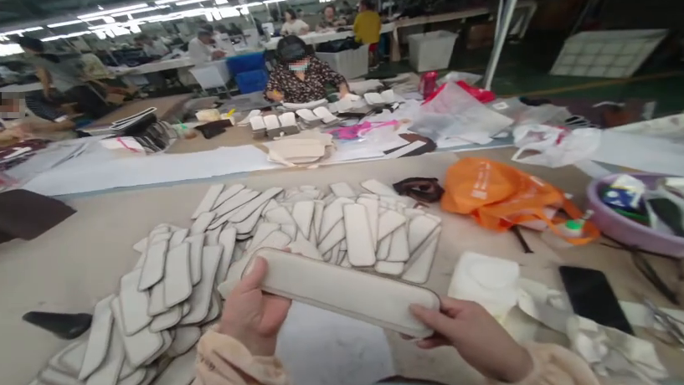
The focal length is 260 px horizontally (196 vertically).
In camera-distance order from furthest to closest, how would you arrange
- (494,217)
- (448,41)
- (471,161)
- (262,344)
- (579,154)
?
(448,41) → (579,154) → (471,161) → (494,217) → (262,344)

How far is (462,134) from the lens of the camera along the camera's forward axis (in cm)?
121.0

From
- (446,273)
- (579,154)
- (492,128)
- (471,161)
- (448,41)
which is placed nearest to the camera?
(446,273)

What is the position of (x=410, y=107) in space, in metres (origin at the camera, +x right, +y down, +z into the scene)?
(0.379, -0.635, 1.484)

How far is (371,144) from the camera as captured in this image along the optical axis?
3.916ft

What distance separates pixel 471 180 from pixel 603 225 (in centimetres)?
32.6

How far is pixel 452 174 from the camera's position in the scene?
85.6 centimetres

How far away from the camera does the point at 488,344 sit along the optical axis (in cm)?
26.2

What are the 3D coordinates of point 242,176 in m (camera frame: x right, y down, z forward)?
(-0.442, -0.091, 1.115)

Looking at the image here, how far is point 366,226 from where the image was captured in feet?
2.45

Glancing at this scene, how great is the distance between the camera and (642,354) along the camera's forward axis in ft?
1.69

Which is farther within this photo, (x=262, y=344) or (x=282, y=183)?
(x=282, y=183)

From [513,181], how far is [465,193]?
15.3 cm

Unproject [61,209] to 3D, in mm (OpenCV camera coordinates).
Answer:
(-1262, 100, 1080)

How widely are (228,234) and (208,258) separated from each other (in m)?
0.11

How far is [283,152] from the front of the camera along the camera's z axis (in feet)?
3.75

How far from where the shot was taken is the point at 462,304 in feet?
1.02

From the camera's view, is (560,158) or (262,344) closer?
(262,344)

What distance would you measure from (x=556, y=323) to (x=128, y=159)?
2.00m

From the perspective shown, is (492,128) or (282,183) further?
(492,128)

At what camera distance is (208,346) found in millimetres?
250

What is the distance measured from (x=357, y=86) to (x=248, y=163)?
5.332ft

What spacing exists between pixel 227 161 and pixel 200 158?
0.647ft
